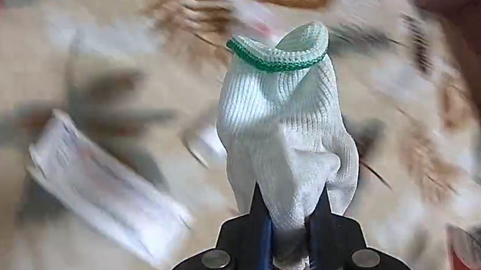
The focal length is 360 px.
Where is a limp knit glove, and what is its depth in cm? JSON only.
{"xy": [287, 134], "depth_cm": 11.7}
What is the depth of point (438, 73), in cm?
63.5
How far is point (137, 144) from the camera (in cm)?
26.0
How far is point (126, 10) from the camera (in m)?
0.306
